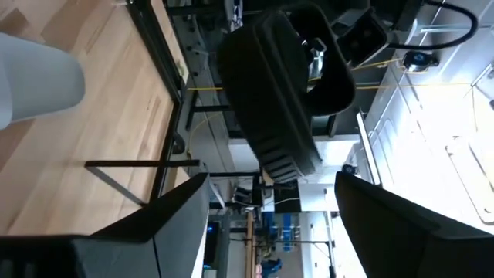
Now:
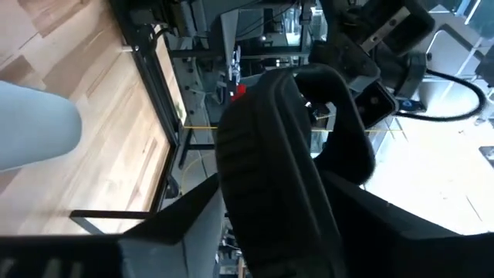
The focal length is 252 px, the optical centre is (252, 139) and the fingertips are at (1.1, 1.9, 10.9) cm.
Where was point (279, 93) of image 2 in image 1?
[261, 25]
